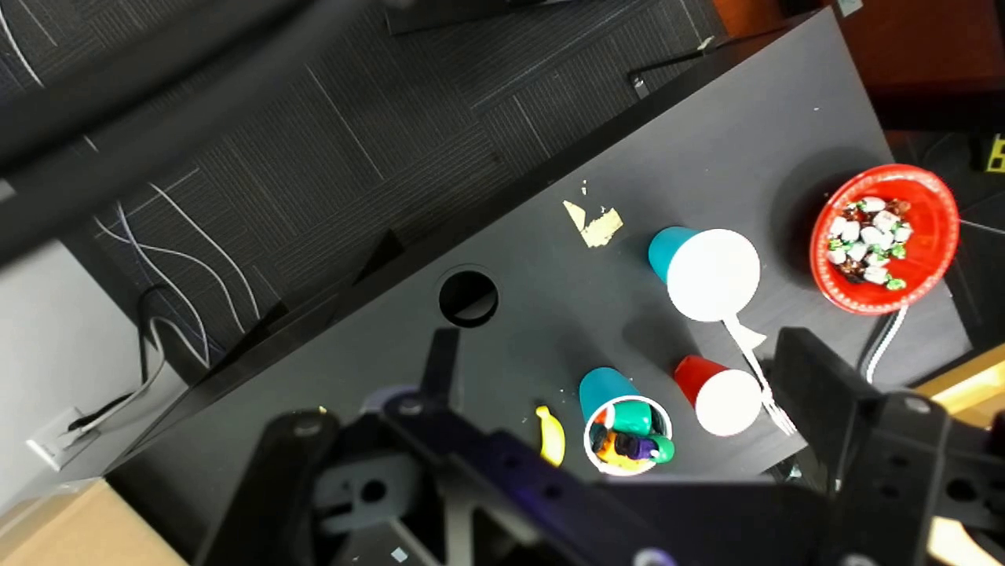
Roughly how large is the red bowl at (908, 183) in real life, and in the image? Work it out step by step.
True span ≈ 17.8 cm
Edge pixels: (826, 297), (942, 181)
Span in the image = √((942 − 826)² + (297 − 181)²) = 164 px
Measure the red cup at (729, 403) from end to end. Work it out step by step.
True span ≈ 9.3 cm
Edge pixels: (678, 386), (758, 413)
Span in the image = √((758 − 678)² + (413 − 386)²) = 84 px
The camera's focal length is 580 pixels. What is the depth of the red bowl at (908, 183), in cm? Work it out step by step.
Distance from the camera = focal length × true span ÷ span in the image = 580 × 17.8 ÷ 164 = 63.0 cm
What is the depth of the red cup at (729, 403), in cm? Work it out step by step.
Distance from the camera = focal length × true span ÷ span in the image = 580 × 9.3 ÷ 84 = 64.2 cm
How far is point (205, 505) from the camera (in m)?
0.756
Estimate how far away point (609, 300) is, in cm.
71.7
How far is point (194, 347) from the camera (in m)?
1.488
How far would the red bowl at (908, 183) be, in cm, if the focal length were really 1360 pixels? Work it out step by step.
Distance from the camera = focal length × true span ÷ span in the image = 1360 × 17.8 ÷ 164 = 147.6 cm
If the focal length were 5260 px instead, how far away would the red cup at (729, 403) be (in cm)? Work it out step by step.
Distance from the camera = focal length × true span ÷ span in the image = 5260 × 9.3 ÷ 84 = 582.4 cm
